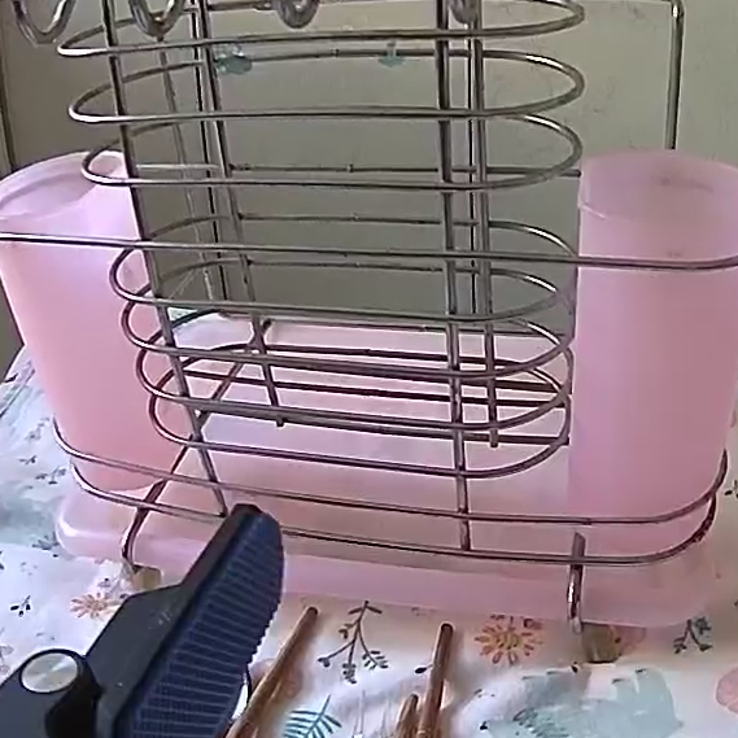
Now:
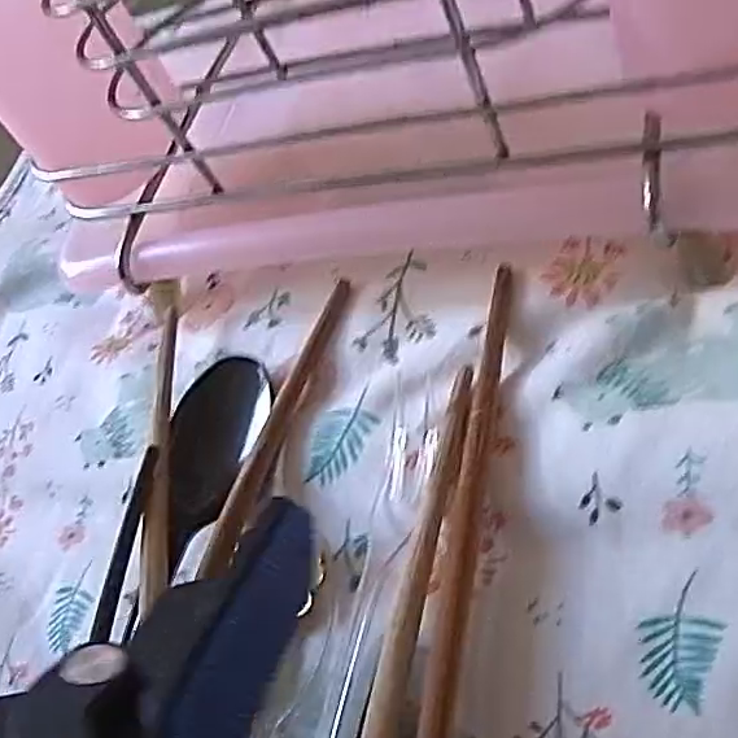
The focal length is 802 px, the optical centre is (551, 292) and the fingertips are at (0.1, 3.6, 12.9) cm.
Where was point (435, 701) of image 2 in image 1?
out of view
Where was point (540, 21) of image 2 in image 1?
[512, 456]
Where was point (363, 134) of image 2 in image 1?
[353, 503]
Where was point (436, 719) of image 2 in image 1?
out of view
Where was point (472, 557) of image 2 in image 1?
out of view
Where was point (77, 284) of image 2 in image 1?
[69, 544]
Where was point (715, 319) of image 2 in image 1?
[605, 687]
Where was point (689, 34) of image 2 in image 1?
[621, 493]
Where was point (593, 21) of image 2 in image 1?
[550, 454]
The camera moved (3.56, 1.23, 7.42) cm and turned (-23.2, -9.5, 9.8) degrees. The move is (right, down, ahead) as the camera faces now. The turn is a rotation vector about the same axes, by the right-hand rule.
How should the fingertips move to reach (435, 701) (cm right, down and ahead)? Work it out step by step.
In image 1: out of view, so can't triangulate
Estimated depth ≈ 15.3 cm
Right of the camera ≈ -2.5 cm
Down from the camera ≈ 8.7 cm
From the fingertips = (right, down, depth) − fingertips = (-2.5, 8.7, 15.3) − (0.1, 3.6, 12.9) = (-2.6, 5.1, 2.4) cm
Between the fingers? no
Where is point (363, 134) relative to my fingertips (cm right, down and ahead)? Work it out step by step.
In image 1: (353, 503)
Lens distortion: small
With the camera's turn undone = (353, 503) rotated by (23.2, 9.5, -9.8) degrees = (504, 190)
Parallax in x = 504 − 363 = 141 px
Pixels from centre = 504 − 551 = -47 px
Depth = (focal length × move right − pixels from centre × move ahead) / parallax = (802 × 3.56 − (-47) × 7.42) / 141 = (2855.12 − (-348.74)) / 141 = 3203.86 / 141 = 22.7 cm
Right of the camera ≈ -5.5 cm
Down from the camera ≈ -4.7 cm
From the fingertips = (right, down, depth) − fingertips = (-5.5, -4.7, 22.7) − (0.1, 3.6, 12.9) = (-5.6, -8.3, 9.8) cm
Between the fingers? no
